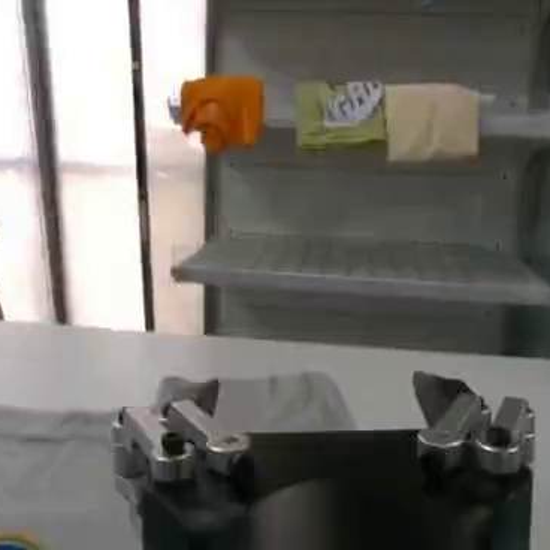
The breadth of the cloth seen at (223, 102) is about 18.0 cm.
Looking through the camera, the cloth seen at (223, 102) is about 104.9 cm away.
